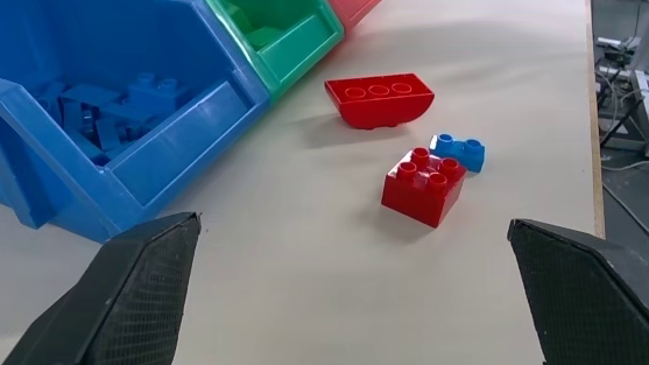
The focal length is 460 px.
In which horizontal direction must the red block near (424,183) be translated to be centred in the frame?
left
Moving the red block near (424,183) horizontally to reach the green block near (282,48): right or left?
left
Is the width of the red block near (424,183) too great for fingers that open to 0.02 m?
yep
